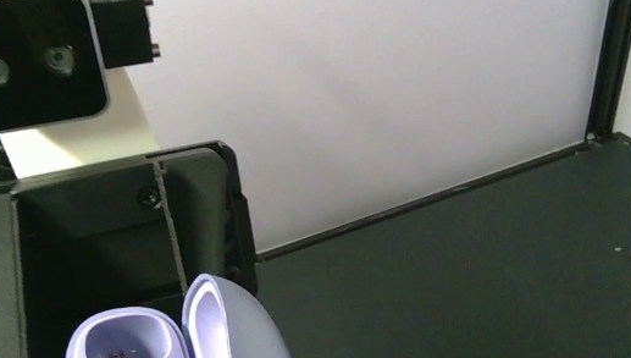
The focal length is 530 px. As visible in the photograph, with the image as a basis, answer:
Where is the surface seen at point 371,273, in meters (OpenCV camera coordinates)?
(0.072, 0.122, 0.691)

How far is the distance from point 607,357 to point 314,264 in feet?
1.141

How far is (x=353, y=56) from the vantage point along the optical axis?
0.712 m

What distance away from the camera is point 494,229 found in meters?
0.730

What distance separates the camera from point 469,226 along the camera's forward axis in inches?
29.12

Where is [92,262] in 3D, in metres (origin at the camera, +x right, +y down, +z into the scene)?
(-0.070, 0.026, 0.161)

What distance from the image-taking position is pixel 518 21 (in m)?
0.779

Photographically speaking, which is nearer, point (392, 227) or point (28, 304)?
point (28, 304)

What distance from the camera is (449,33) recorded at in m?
0.747

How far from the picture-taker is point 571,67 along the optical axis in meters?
0.856

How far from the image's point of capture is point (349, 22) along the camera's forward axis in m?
0.687

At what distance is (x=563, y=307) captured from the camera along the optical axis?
60.8 centimetres

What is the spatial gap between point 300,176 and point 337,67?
166 mm

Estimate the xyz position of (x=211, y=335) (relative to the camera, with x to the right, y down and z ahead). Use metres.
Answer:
(-0.023, 0.034, 0.113)

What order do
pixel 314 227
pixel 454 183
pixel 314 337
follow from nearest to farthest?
pixel 314 337, pixel 314 227, pixel 454 183

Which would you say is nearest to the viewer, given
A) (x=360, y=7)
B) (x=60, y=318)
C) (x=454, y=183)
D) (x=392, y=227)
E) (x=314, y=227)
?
(x=60, y=318)

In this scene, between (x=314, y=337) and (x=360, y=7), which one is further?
(x=360, y=7)

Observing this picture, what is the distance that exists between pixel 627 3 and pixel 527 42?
0.491ft

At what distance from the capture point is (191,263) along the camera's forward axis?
6.07 inches

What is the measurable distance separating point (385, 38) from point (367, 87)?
0.069 m

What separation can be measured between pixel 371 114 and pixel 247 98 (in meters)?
0.187

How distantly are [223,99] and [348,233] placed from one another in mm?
257

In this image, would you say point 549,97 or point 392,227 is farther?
point 549,97
